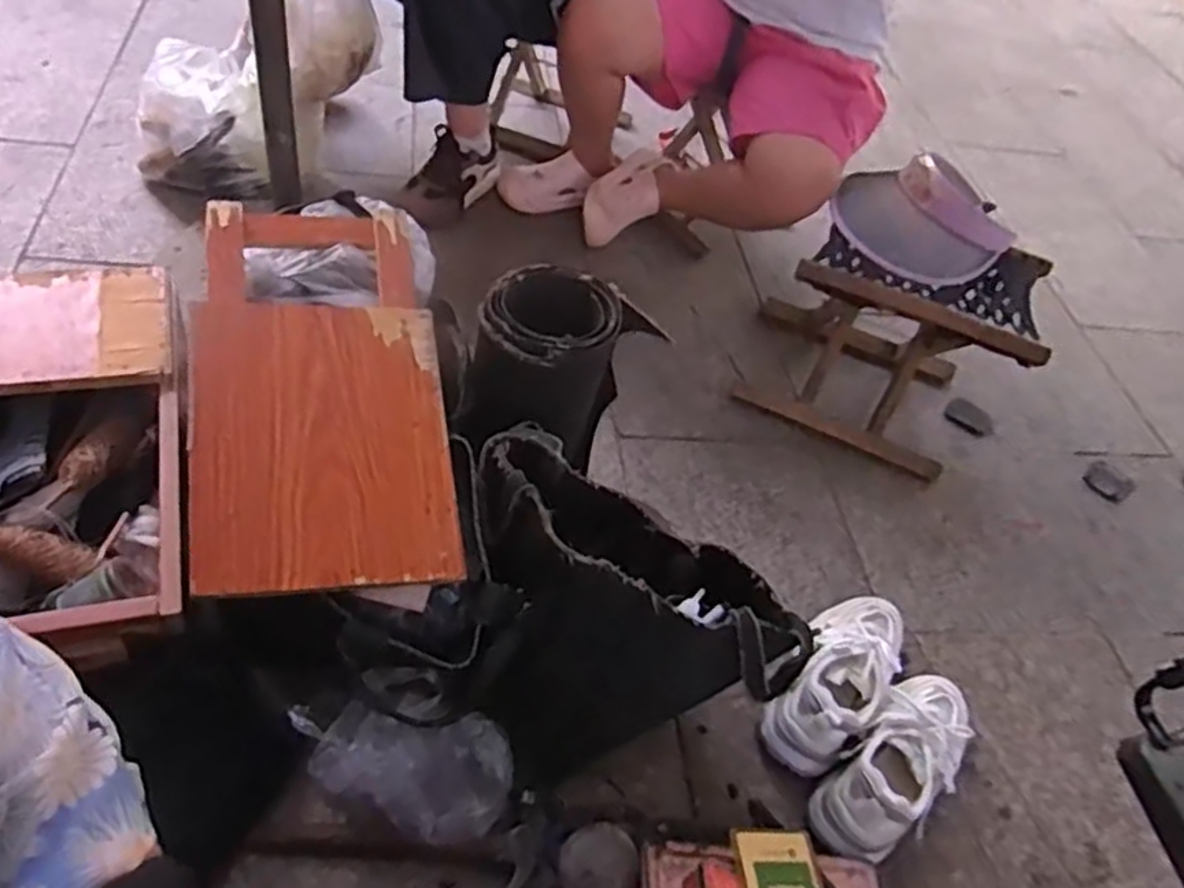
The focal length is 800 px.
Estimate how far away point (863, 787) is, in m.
0.732
